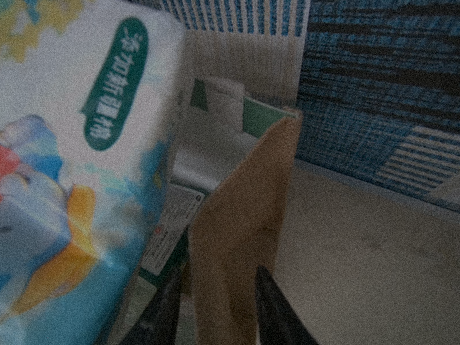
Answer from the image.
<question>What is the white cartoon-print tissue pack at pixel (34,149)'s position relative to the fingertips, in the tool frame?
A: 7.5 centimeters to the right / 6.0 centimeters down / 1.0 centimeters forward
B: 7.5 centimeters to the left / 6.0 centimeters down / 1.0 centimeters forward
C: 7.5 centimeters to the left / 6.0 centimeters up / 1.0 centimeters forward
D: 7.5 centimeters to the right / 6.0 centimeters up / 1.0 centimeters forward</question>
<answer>C</answer>
